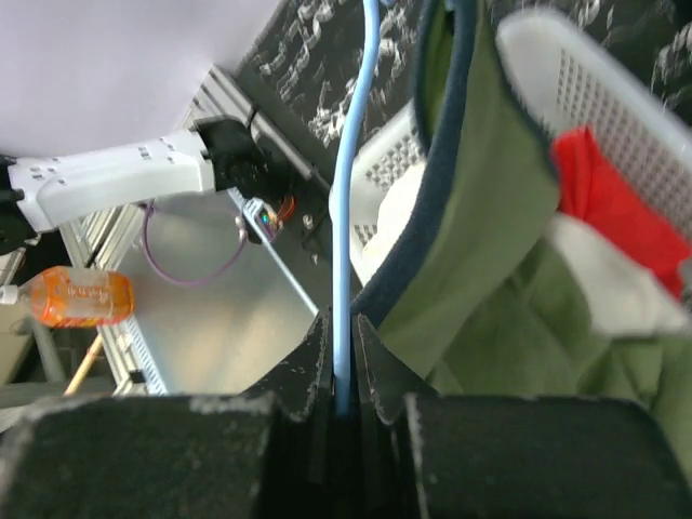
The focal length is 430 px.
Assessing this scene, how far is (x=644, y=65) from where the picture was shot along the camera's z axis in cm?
38.7

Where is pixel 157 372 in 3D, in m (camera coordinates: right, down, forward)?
(-0.348, 0.195, 0.759)

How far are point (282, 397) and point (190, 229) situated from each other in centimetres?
72.9

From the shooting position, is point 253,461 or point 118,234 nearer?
point 253,461

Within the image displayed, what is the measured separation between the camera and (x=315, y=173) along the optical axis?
23.29 inches

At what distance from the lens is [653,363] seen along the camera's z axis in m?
0.307

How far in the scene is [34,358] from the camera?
9.274ft

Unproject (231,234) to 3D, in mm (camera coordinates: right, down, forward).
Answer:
(-190, -48, 681)

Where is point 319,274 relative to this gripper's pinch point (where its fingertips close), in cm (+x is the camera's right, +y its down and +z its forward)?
(-4.0, -0.6, 42.1)

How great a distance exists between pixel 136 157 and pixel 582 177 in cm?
44.7

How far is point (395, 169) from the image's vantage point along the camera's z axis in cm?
44.0

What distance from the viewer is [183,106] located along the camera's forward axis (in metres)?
0.783

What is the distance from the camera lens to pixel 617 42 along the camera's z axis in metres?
0.401

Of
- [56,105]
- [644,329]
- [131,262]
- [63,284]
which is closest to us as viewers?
[644,329]

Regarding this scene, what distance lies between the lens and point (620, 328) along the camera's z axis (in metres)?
0.318

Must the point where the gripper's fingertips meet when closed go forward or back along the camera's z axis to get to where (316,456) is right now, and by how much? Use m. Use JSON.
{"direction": "back", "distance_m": 0.098}

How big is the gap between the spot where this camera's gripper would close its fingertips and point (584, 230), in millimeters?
263

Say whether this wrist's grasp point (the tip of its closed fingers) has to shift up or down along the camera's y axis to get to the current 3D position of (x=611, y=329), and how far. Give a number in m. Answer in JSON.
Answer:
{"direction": "down", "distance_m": 0.030}

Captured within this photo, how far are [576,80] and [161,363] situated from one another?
2.441ft

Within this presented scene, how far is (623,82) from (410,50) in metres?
0.292

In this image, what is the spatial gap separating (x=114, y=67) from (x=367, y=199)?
0.511m

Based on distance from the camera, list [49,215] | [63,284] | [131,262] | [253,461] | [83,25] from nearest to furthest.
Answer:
[253,461], [49,215], [83,25], [63,284], [131,262]

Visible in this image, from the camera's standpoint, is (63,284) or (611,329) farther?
(63,284)

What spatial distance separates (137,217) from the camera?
33.74 inches

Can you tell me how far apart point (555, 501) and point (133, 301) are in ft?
2.997

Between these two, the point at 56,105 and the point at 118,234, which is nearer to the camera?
the point at 56,105

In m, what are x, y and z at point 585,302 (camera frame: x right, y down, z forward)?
(0.181, 0.029, 0.324)
